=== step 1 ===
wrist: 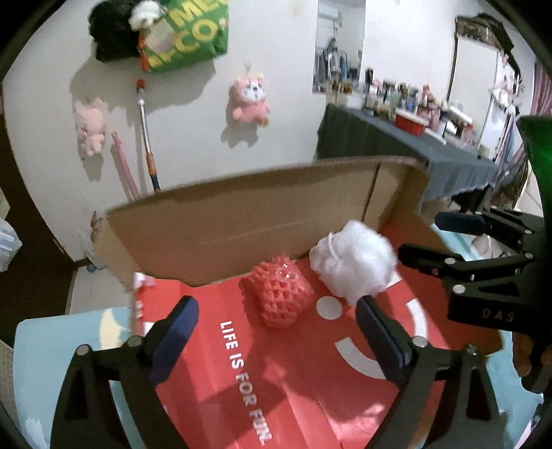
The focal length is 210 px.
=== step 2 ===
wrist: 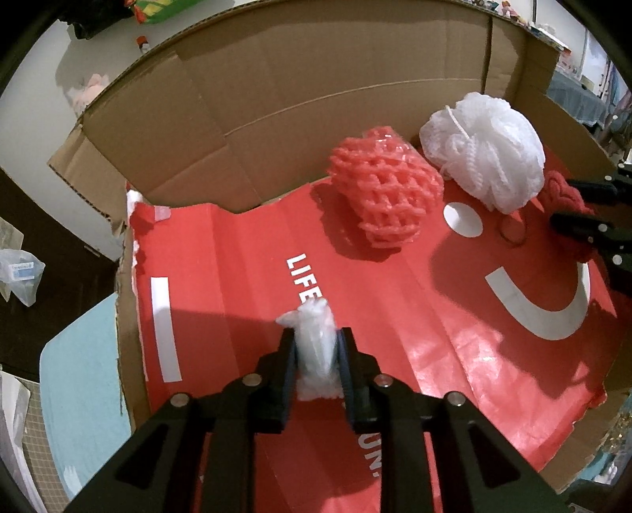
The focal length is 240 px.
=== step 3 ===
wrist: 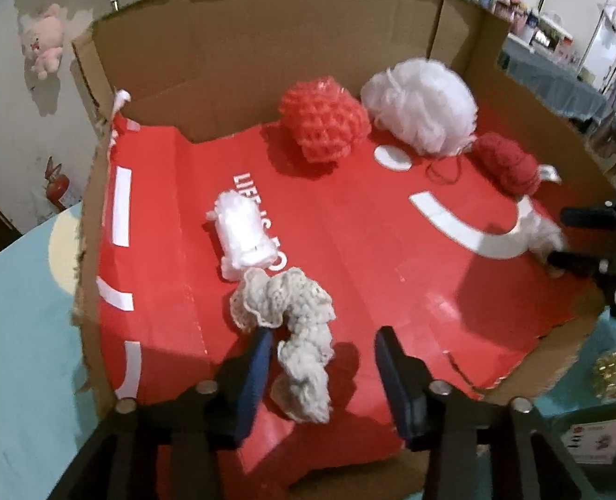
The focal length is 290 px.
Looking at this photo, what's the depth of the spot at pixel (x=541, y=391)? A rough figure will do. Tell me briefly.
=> Close to 9 cm.
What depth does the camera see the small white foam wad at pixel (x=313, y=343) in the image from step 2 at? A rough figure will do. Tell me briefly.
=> Estimated at 10 cm.
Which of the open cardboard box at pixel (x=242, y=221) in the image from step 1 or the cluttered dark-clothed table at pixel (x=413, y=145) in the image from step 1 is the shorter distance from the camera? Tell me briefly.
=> Going with the open cardboard box.
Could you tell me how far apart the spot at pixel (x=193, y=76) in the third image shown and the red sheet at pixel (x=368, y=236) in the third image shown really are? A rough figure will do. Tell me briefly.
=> They're about 17 cm apart.
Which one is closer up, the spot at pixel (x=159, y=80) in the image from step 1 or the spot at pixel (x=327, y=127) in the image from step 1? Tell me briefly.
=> Should be the spot at pixel (x=159, y=80) in the image from step 1.
